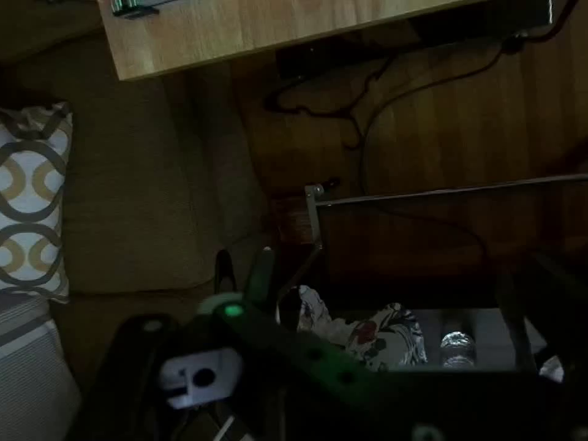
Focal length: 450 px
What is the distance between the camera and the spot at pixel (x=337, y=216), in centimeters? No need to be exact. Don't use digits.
one hundred twenty-seven centimetres
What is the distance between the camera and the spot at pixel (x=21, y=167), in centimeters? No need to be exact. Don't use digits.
ninety-five centimetres
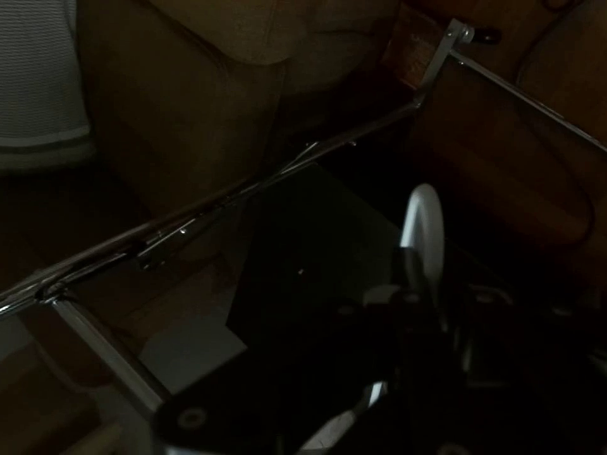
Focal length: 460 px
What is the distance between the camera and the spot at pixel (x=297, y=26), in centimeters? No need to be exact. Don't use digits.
seventy-one centimetres
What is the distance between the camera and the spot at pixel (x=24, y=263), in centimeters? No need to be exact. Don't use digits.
one hundred ten centimetres
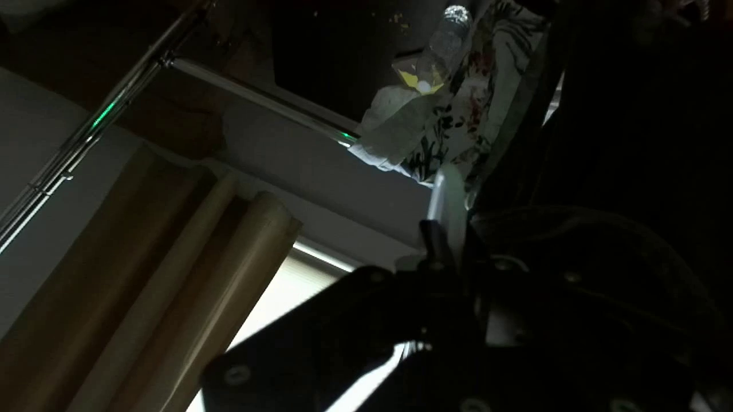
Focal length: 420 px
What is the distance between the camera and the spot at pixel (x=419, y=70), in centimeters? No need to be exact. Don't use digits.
ninety-four centimetres
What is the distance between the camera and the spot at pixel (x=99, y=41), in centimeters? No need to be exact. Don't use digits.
one hundred nineteen centimetres
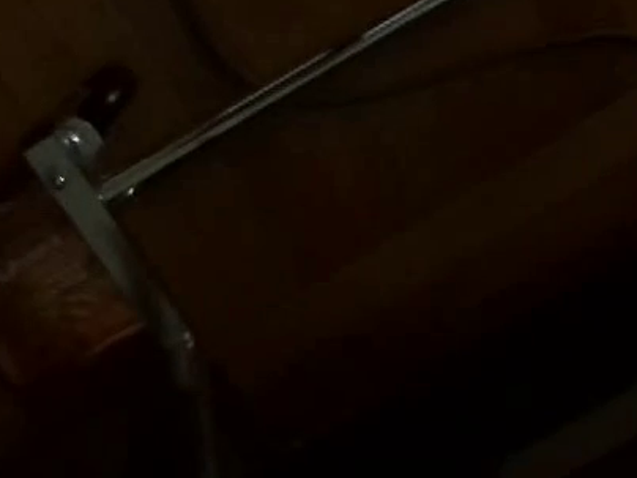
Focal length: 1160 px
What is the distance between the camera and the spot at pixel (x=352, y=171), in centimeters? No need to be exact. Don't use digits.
eighty-six centimetres
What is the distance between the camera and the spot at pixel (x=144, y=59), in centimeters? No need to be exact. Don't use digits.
eighty centimetres
